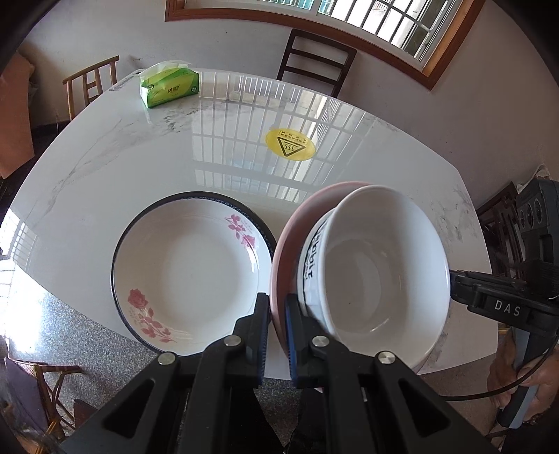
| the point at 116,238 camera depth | 9.0 inches |
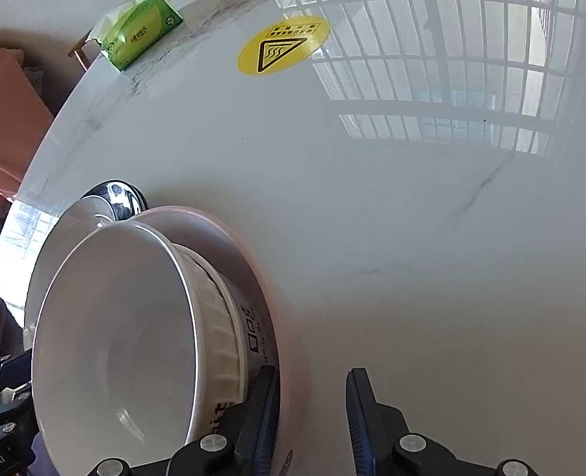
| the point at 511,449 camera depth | 4.5 inches |
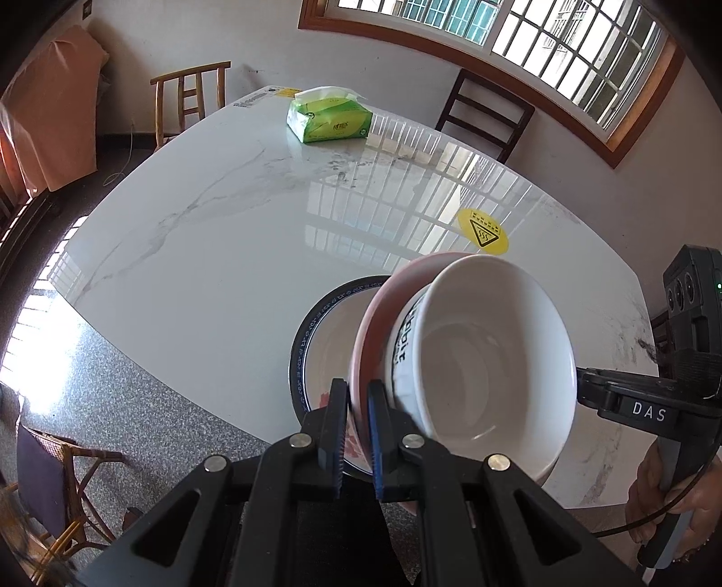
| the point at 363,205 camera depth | 14.2 inches |
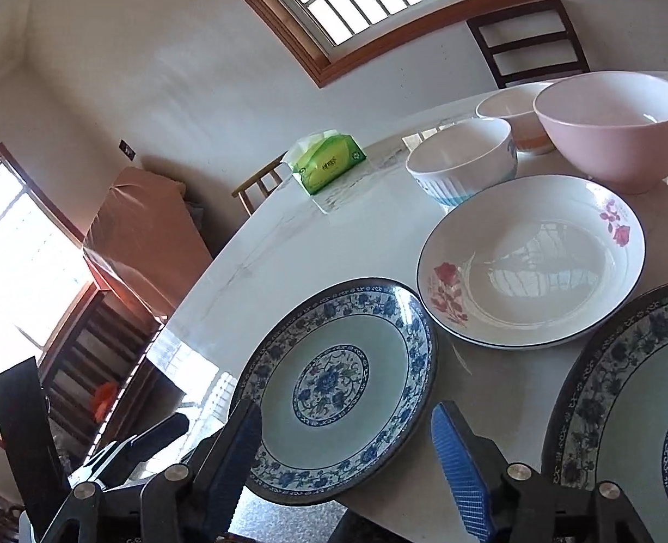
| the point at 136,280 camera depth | 77.6 inches |
